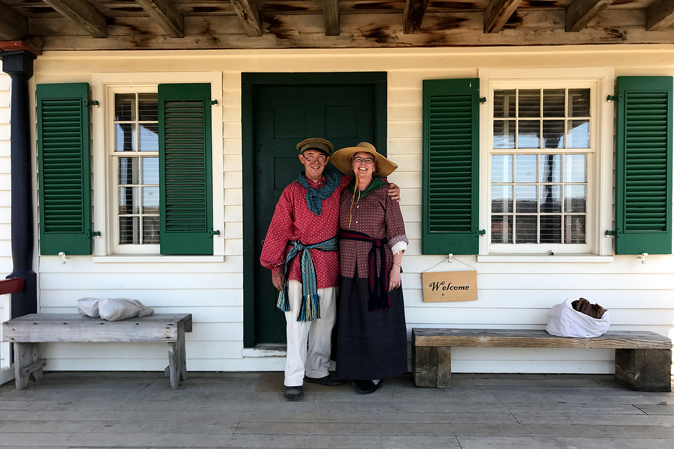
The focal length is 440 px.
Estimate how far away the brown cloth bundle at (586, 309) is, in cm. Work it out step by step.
Endpoints: (572, 301), (603, 314)
Physical size ≈ 24.4 cm
Apparent size = √((603 − 572)² + (314 − 301)²) = 34 px
Depth = focal length × physical size / apparent size = 440 × 24.4 / 34 = 315.8 cm
